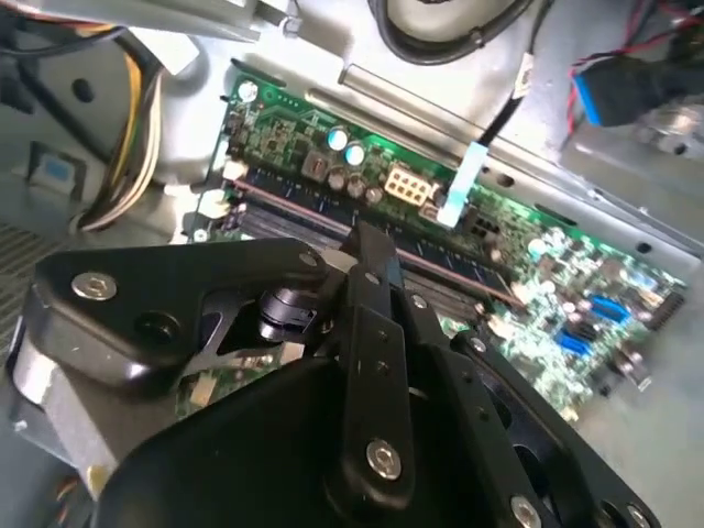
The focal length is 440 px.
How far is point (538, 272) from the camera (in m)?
0.219
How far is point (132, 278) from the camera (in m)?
0.076
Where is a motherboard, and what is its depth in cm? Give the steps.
Location: (570, 307)
Edge pixels: (218, 144), (641, 355)
Apparent span = √((641 − 218)² + (355 − 144)²) = 473 px
Real span ≈ 24.1 cm
Depth = focal length × real span / apparent span = 440 × 24.1 / 473 = 22.4 cm
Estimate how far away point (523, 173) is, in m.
0.210
